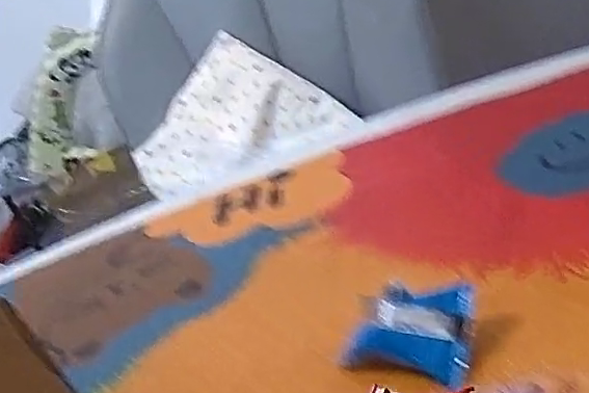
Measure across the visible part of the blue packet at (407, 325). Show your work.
Actual size ≈ 4.4 cm
Edges: (367, 317), (470, 339)
Size in the image = √((470 − 367)² + (339 − 317)²) = 105 px
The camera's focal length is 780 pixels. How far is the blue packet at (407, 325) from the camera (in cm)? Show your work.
Distance = focal length × actual size ÷ size in the image = 780 × 4.4 ÷ 105 = 32.7 cm
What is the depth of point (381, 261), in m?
0.41
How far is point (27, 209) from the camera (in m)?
2.03
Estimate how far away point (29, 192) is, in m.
2.03
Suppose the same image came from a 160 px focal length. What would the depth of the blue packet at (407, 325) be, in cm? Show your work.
Distance = focal length × actual size ÷ size in the image = 160 × 4.4 ÷ 105 = 6.7 cm
